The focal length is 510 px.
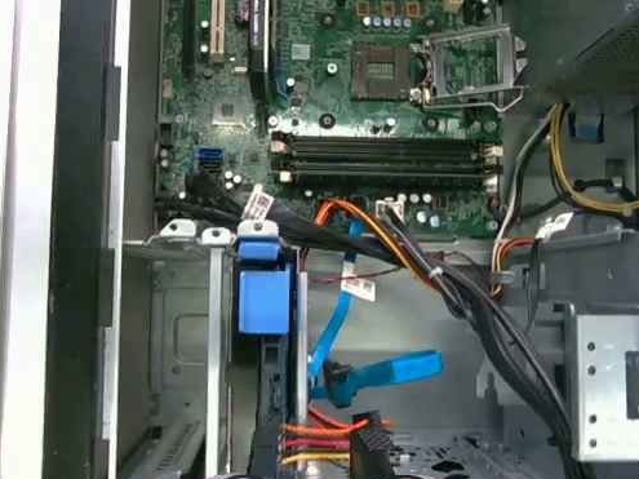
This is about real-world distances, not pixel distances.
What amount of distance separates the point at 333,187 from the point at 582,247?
15.8 cm

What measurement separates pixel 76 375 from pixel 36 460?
220 mm

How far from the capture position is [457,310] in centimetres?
31.0

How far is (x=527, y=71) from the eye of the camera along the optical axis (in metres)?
0.356

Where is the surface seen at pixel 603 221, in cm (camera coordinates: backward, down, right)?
(-38.6, -1.3, 20.6)

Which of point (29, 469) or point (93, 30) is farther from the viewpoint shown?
point (29, 469)

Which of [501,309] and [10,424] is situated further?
[10,424]

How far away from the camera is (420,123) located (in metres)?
0.376

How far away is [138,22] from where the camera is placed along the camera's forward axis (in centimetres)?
30.1

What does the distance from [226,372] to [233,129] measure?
20.1 cm

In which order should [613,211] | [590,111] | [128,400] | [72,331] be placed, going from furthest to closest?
[590,111] → [613,211] → [128,400] → [72,331]

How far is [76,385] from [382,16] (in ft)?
1.044

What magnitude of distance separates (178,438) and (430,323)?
0.194m

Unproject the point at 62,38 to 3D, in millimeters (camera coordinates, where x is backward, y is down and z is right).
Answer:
(-201, -82, -104)

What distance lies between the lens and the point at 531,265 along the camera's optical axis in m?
0.308

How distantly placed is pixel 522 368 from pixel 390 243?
0.099 metres

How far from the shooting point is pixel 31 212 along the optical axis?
365mm

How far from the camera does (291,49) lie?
0.373 meters

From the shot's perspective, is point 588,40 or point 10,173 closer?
point 588,40

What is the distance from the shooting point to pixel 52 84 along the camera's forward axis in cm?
37.5

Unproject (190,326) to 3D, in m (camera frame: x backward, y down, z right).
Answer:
(-0.363, 0.062, -0.093)

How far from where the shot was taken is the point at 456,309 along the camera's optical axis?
0.309 metres

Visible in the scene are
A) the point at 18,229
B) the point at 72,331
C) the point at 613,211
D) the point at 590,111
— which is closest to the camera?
the point at 72,331
